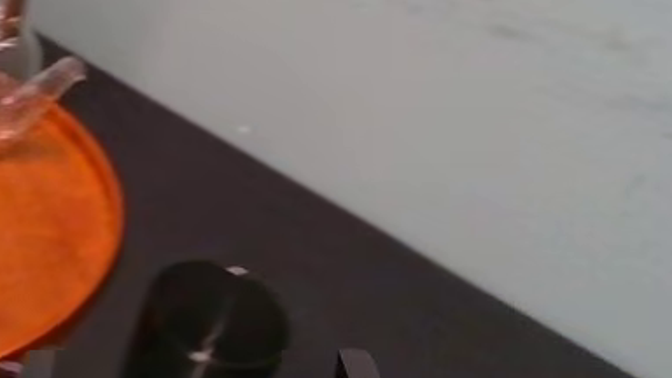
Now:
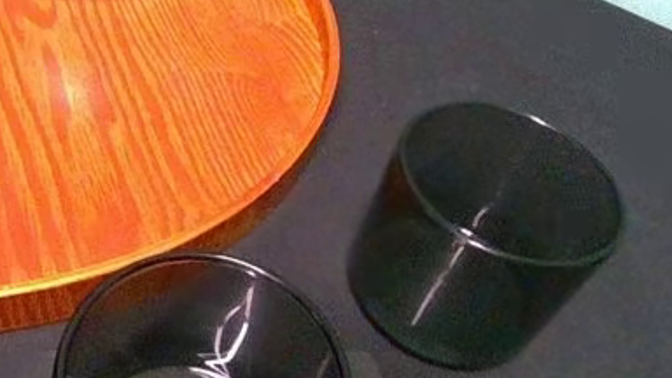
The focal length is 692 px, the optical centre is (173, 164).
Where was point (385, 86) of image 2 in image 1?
[156, 249]
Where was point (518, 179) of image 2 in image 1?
[236, 315]
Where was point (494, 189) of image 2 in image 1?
[221, 323]
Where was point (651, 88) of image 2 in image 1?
[344, 256]
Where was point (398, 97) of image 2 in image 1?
[165, 257]
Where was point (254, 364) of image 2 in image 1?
out of view
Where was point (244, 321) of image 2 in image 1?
out of view
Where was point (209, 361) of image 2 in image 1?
out of view
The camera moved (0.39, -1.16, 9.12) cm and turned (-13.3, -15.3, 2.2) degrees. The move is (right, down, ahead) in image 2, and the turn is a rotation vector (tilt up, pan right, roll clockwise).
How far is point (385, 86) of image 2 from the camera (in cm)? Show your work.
In image 1: (156, 249)
Lens distortion: small
With the camera's turn undone = (156, 249) rotated by (13.3, 15.3, -2.2) degrees = (345, 84)
Parallax in x = 345 - 385 = -40 px
Pixels from centre = 345 - 173 = 172 px
Depth = (focal length * move right - pixels from centre * move ahead) / parallax = (692 * 0.39 - 172 * 9.12) / (-40) = (269.88 - 1568.64) / (-40) = -1298.76 / (-40) = 32.5 cm
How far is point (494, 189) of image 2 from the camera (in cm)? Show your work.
In image 1: (221, 323)
Lens distortion: small
With the camera's turn undone = (221, 323) rotated by (13.3, 15.3, -2.2) degrees = (415, 157)
Parallax in x = 415 - 494 = -79 px
Pixels from centre = 415 - 173 = 242 px
Depth = (focal length * move right - pixels from centre * move ahead) / parallax = (692 * 0.39 - 242 * 9.12) / (-79) = (269.88 - 2207.04) / (-79) = -1937.16 / (-79) = 24.5 cm
